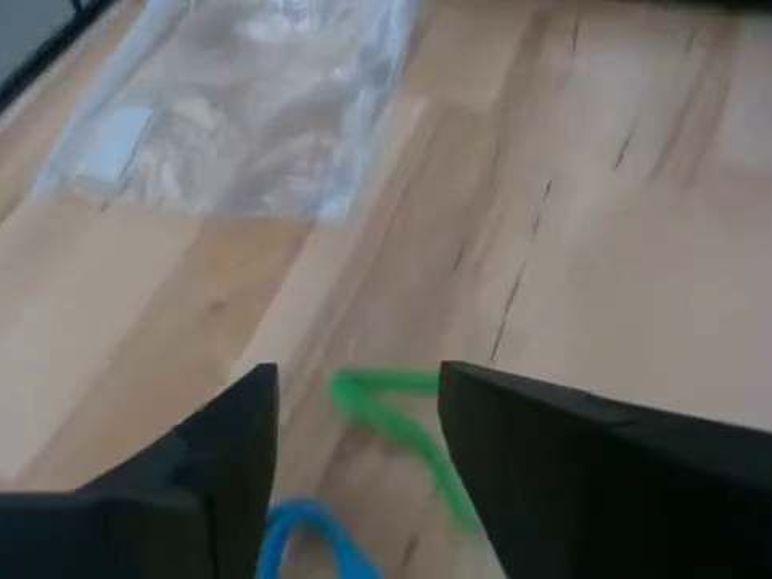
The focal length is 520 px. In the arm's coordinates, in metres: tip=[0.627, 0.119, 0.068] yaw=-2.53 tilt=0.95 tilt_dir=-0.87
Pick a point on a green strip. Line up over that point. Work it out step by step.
Green strip: at (359, 385)
Going straight down, the gripper lands at: (369, 459)
Error right in the picture ≈ -0.001 m
Error up in the picture ≈ 0.024 m
Picture right, in the arm's axes = (cos(yaw), sin(yaw)) = (cos(-2.53), sin(-2.53)) = (-0.819, -0.574)
Picture up, in the arm's axes = (-sin(yaw), cos(yaw)) = (0.574, -0.819)
Move = error right × picture right + error up × picture up = -0.001 × (-0.819, -0.574) + 0.024 × (0.574, -0.819) = (0.015, -0.019) m
Goal = tip + move = (0.627, 0.119) + (0.015, -0.019) = (0.642, 0.100) m
Length of the move = √(0.015² + (-0.019)²) = 0.024 m
Lined up already (within 0.02 m)? 0.024 ≥ 0.02, so no
